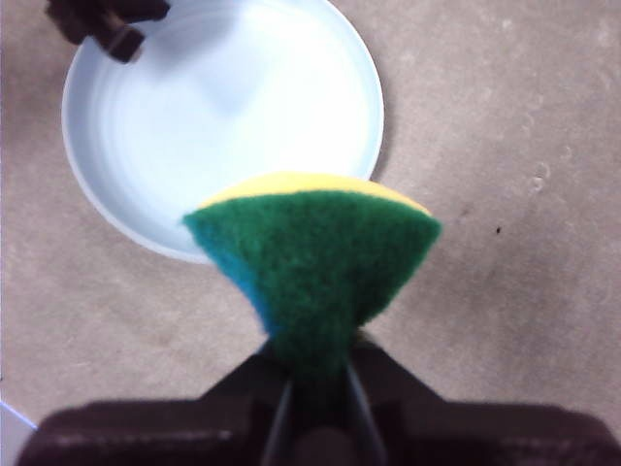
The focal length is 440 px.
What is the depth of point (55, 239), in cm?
28.8
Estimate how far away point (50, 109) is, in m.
0.313
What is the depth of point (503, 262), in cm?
28.9
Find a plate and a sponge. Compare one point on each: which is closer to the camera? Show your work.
Plate: at (240, 89), depth ≈ 31.4 cm
Sponge: at (320, 249), depth ≈ 9.0 cm
Compare the depths: 9.0 < 31.4
Answer: sponge
